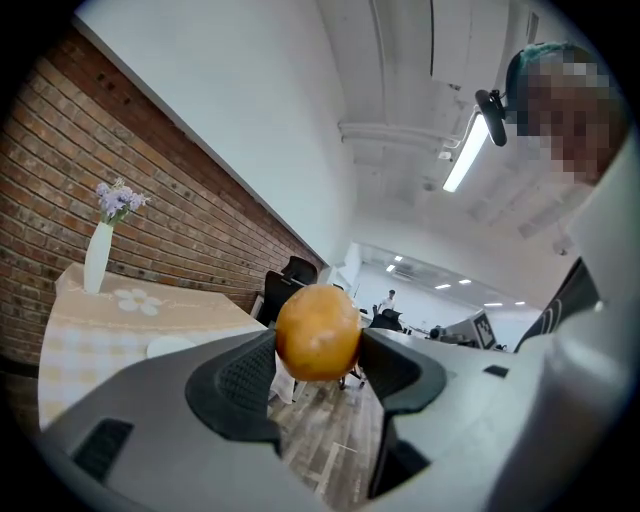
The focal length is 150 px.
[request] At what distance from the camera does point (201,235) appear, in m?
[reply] 0.77 meters
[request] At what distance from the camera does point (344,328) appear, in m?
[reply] 0.09 meters
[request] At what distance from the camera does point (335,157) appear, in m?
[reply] 1.67 meters
